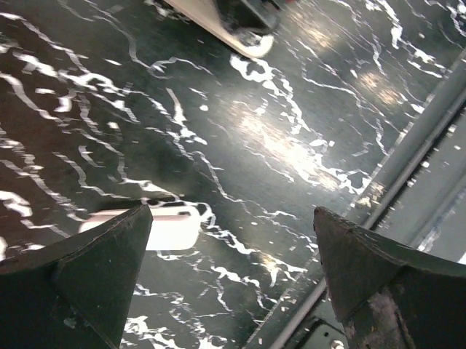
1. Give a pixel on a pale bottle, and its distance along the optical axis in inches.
I'd need a view that shows the pale bottle, and this one doesn't.
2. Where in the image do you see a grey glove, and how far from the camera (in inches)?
I don't see a grey glove.
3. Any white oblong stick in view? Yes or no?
Yes
